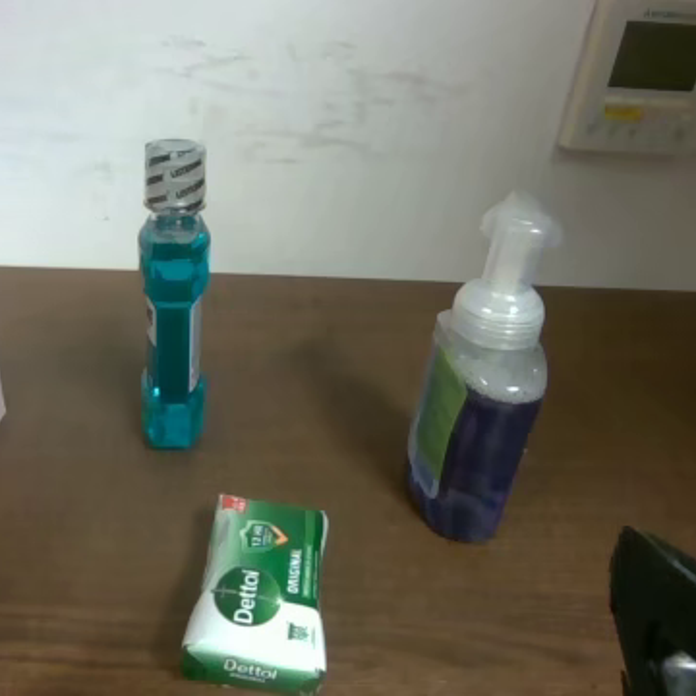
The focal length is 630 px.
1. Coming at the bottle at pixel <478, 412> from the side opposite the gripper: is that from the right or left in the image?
right
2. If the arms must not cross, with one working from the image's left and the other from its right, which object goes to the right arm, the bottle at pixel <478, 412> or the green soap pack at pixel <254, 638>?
the bottle
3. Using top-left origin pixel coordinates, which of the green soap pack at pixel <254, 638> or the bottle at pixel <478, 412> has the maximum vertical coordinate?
the green soap pack
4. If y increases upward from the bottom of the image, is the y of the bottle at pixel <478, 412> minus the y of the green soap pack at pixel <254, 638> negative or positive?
positive
